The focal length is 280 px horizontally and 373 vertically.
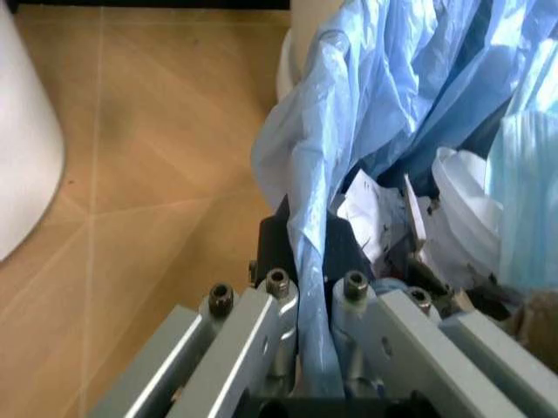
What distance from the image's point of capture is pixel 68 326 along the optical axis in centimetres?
38.6

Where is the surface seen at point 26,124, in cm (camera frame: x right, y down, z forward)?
(-34.1, -8.8, 38.4)

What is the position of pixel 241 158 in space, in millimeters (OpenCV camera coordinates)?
(-68, -75, 551)

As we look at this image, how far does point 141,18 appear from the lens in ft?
2.140

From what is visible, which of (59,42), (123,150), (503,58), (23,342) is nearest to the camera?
(503,58)

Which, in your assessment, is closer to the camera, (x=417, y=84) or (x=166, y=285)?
(x=417, y=84)

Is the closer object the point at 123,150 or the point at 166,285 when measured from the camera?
the point at 166,285

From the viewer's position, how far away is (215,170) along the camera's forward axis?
0.530 metres

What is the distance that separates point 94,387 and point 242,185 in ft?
1.043

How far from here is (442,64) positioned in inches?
6.92

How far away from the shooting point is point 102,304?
404 millimetres

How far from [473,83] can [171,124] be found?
502 mm

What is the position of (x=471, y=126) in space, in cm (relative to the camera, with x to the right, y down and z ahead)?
(13.2, -4.2, 18.8)

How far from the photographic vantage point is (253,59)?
0.670m

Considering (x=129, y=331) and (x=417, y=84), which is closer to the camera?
(x=417, y=84)

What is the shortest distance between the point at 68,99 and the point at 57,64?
7.6cm

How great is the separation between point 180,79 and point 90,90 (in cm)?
17.0

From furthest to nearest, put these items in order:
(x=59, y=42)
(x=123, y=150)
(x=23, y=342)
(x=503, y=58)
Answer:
(x=59, y=42), (x=123, y=150), (x=23, y=342), (x=503, y=58)

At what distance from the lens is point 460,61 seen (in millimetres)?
178

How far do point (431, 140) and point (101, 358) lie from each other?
0.434 meters

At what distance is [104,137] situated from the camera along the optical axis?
20.17 inches

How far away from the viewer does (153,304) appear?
41.7 centimetres

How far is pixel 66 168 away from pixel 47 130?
5.8 cm
